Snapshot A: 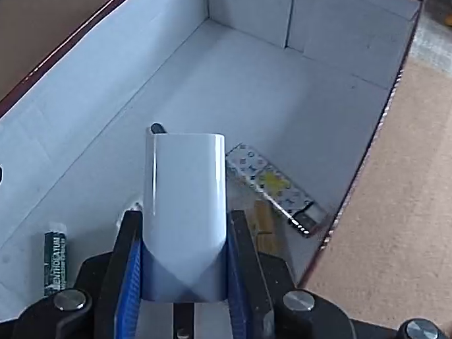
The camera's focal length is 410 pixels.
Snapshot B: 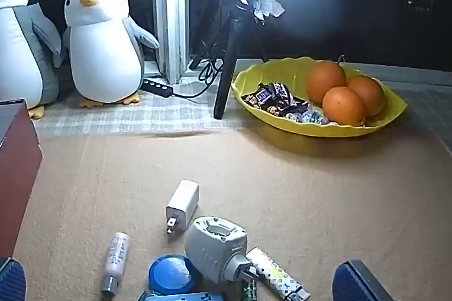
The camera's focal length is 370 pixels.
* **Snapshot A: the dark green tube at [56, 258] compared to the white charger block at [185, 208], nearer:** the white charger block
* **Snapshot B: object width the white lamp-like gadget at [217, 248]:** 7.1 cm
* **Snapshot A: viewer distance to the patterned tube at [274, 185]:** 27.2 cm
